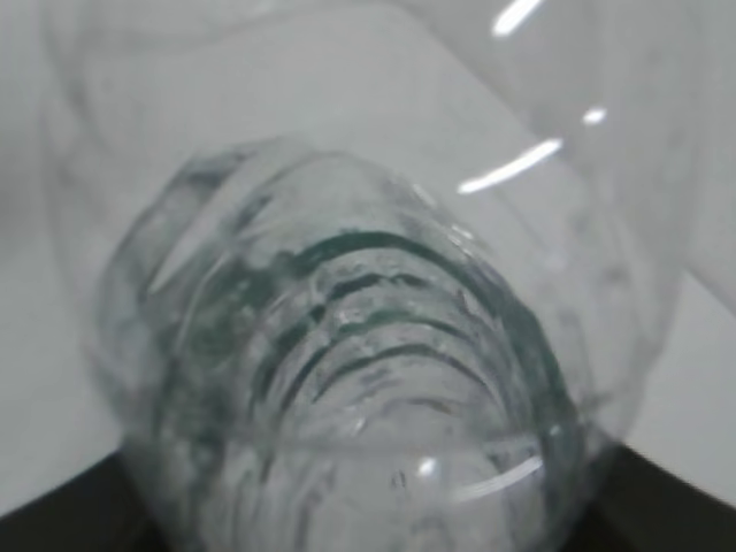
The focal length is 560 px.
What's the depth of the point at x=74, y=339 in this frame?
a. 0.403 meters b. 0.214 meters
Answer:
b
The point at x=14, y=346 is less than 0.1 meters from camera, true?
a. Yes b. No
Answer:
b
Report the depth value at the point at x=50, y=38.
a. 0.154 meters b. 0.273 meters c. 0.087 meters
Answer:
b
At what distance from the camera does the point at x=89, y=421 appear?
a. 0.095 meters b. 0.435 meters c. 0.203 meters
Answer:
c
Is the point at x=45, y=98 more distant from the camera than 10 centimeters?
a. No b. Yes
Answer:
b
